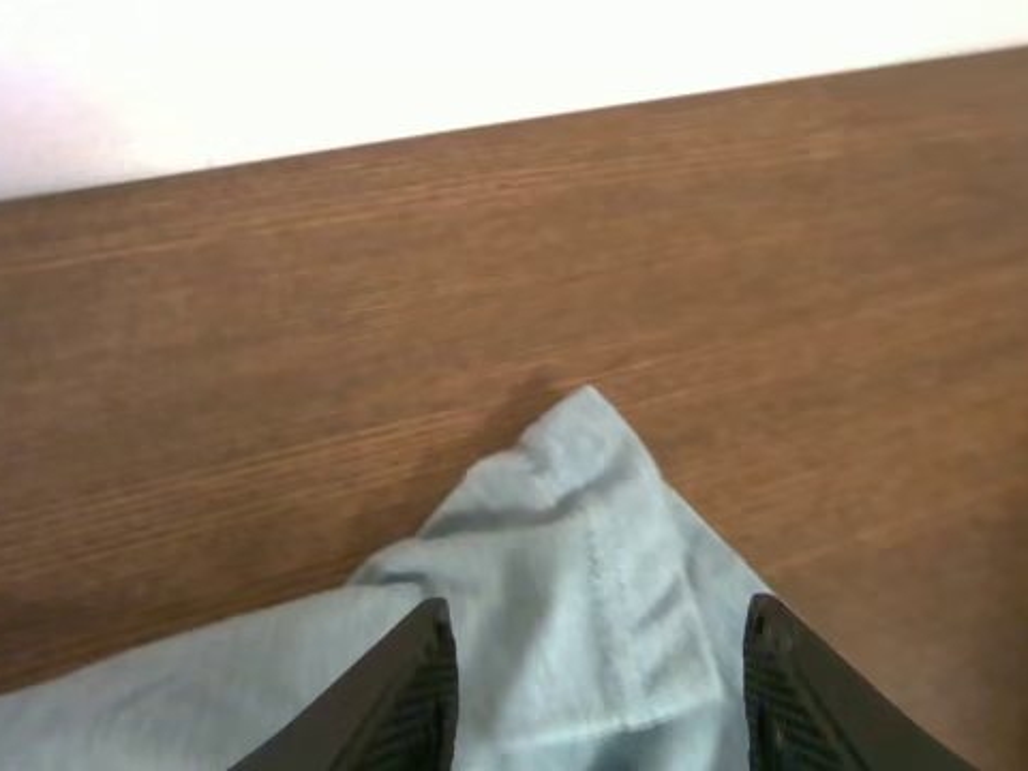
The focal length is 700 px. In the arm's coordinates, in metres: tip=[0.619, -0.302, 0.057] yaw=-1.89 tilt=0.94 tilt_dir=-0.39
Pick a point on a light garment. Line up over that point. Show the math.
Light garment: pixel (592, 581)
Where the gripper would land: (578, 663)
Gap right in the picture ≈ 0.002 m
Gap up in the picture ≈ 0.015 m
Picture right, in the arm's axes = (cos(yaw), sin(yaw)) = (cos(-1.89), sin(-1.89)) = (-0.314, -0.949)
Picture up, in the arm's axes = (-sin(yaw), cos(yaw)) = (0.949, -0.314)
Move = gap right × picture right + gap up × picture up = 0.002 × (-0.314, -0.949) + 0.015 × (0.949, -0.314) = (0.014, -0.007) m
Target = tip + move = (0.619, -0.302) + (0.014, -0.007) = (0.633, -0.309) m
Length of the move = √(0.014² + (-0.007)²) = 0.016 m
Lined up to begin with (within 0.02 m)? 0.016 < 0.02, so yes
